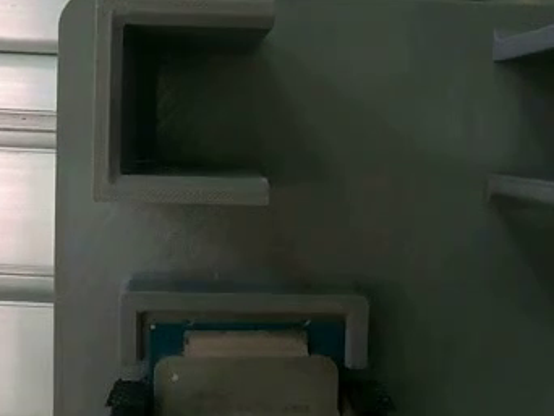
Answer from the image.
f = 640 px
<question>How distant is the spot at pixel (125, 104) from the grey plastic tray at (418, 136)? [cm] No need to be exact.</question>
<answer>roughly 8 cm</answer>
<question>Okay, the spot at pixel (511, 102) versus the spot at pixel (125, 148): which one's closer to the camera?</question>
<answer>the spot at pixel (125, 148)</answer>
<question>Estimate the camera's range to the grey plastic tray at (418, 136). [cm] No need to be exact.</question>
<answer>roughly 16 cm</answer>
